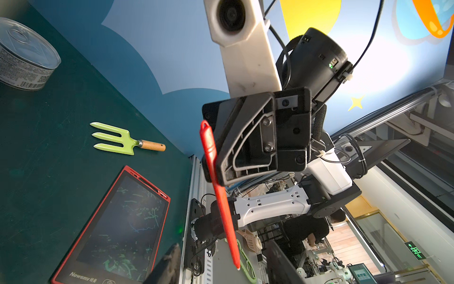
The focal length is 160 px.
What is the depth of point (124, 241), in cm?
29.5
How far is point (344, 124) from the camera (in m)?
0.657
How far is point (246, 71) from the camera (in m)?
0.141
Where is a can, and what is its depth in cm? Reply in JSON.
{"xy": [35, 60], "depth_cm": 24.8}
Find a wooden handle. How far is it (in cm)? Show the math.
Pixel: (149, 145)
Edges: (139, 143), (165, 148)
Size in the image = √((165 - 139)² + (148 - 143)²) = 26 px
Physical size ≈ 7.7 cm
Depth = focal length × physical size / size in the image = 160 × 7.7 / 26 = 47.4 cm
